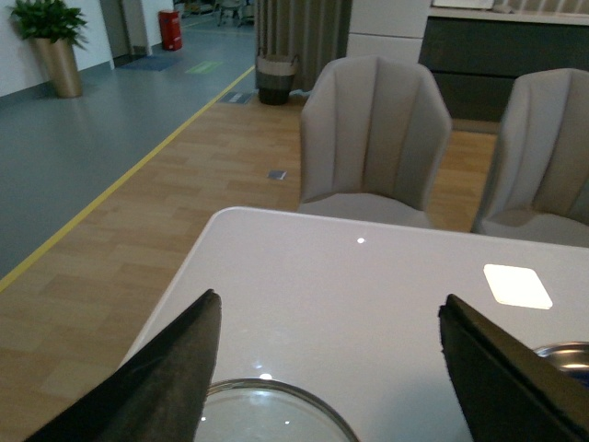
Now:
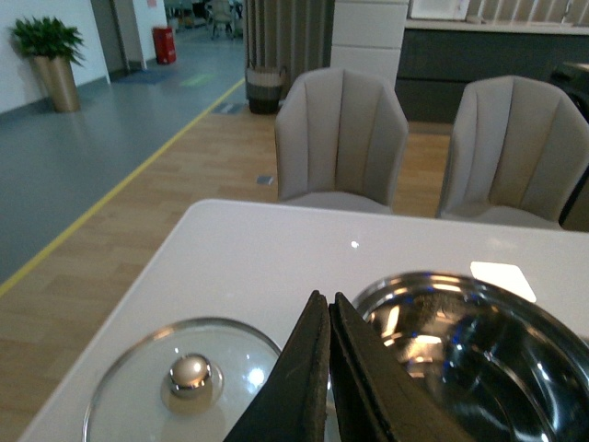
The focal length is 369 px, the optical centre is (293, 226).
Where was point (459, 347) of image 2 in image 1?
out of view
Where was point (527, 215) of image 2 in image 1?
[577, 224]
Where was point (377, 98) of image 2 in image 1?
[416, 90]
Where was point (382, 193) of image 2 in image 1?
[416, 197]
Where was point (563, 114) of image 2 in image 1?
out of view
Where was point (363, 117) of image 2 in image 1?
[398, 111]
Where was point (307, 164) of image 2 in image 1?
[333, 162]
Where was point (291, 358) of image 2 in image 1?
on the gripper
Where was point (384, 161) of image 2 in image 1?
[420, 161]
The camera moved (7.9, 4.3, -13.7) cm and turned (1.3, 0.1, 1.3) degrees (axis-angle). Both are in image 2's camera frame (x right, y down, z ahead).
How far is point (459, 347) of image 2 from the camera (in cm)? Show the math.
Match in image 1: out of view, so can't triangulate
Depth by eye ≈ 42.6 cm
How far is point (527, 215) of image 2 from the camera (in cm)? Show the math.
Match in image 1: (577, 224)
Lens distortion: small
Corrected for the turn = (577, 224) rotated by (-1.3, -0.1, -1.3) degrees = (576, 226)
Shift in x = 576 - 527 = 49 px
Pixels from centre = 576 - 293 = 283 px
Depth = (focal length * move right - pixels from centre * move ahead) / shift = (369 * 7.9 - 283 * (-13.7)) / 49 = (2915.1 - (-3877.1)) / 49 = 6792.2 / 49 = 138.6 cm
